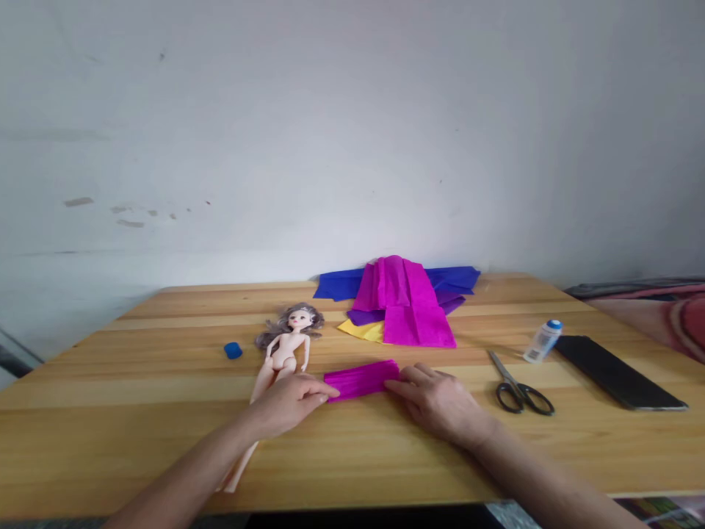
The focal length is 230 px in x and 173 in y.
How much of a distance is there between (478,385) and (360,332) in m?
0.234

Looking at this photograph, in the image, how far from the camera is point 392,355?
441 mm

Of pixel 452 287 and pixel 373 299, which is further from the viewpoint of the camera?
pixel 452 287

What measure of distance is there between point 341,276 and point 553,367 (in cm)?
53.8

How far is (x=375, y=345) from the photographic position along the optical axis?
0.465m

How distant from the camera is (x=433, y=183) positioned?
63.0 centimetres

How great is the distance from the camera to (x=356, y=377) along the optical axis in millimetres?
374

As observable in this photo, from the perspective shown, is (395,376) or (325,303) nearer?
(395,376)

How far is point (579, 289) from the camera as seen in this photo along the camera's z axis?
2.254 feet

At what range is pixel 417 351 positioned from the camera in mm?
446

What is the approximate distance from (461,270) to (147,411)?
0.761 metres

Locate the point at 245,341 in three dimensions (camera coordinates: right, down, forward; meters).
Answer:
(-0.228, 0.219, 0.490)

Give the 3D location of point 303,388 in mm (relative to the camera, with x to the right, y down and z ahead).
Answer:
(-66, 221, 311)

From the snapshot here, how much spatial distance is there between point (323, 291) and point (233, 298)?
0.859 ft

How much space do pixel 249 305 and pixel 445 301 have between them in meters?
0.530

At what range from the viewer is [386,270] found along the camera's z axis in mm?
684

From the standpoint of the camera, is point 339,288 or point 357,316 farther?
point 339,288

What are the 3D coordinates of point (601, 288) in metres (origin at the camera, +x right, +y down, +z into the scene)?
(0.712, 0.090, 0.669)

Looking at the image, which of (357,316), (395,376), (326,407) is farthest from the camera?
(357,316)

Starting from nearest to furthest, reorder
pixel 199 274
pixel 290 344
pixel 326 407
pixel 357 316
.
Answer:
pixel 326 407 → pixel 290 344 → pixel 357 316 → pixel 199 274

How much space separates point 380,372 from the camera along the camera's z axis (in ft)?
1.258

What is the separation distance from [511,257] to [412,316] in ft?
1.618

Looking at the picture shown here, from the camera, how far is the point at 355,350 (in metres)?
0.456
